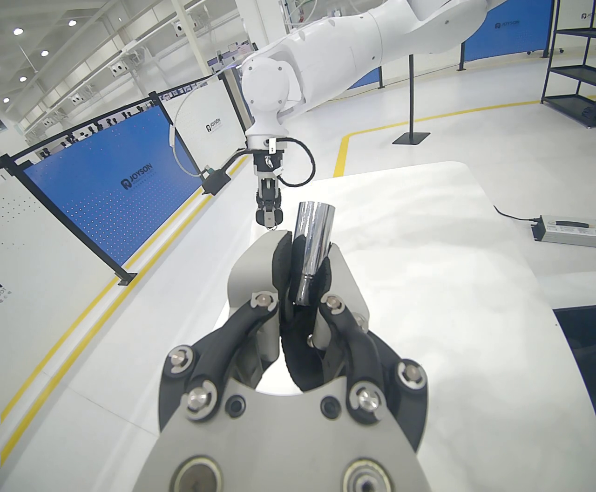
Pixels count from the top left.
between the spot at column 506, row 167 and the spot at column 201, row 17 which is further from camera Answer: The spot at column 201, row 17 is further.
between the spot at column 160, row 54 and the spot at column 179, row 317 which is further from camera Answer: The spot at column 160, row 54 is further.
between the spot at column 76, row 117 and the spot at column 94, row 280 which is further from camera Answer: The spot at column 76, row 117 is further.
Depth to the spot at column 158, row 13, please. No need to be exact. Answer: It's roughly 13 feet from the lens.
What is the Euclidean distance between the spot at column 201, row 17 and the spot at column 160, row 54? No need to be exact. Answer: Straight line: 4 feet.
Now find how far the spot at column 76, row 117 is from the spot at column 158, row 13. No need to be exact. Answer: Close to 9 feet.
